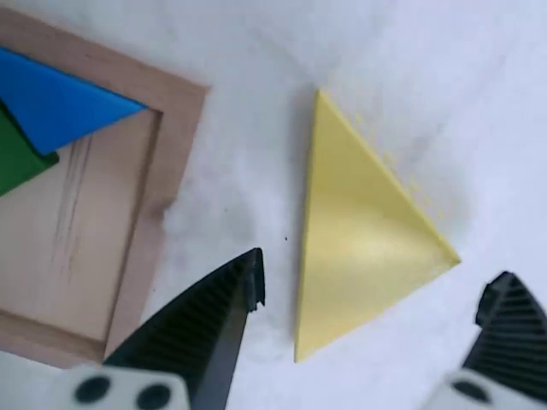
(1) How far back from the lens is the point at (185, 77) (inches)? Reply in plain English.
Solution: The camera is separated from the point at (185, 77) by 4.1 in.
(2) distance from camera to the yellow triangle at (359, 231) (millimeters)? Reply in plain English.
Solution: The estimated depth of the yellow triangle at (359, 231) from the camera is 117 mm.
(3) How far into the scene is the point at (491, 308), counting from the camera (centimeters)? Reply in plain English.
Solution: The point at (491, 308) has a depth from the camera of 9.4 cm.
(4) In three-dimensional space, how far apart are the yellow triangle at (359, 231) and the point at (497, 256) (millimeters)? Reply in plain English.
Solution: Taking depth into account, the yellow triangle at (359, 231) and the point at (497, 256) are 48 mm apart.
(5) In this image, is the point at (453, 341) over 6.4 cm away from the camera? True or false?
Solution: true
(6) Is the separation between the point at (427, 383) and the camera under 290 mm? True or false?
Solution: true
